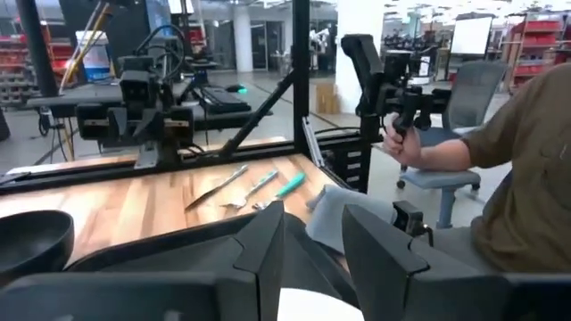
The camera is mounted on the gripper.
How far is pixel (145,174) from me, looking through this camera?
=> Around 80.6 centimetres.
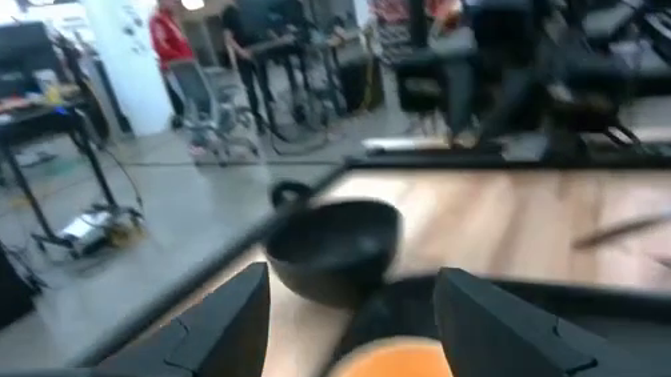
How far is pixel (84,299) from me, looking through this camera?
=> Around 216.8 centimetres.
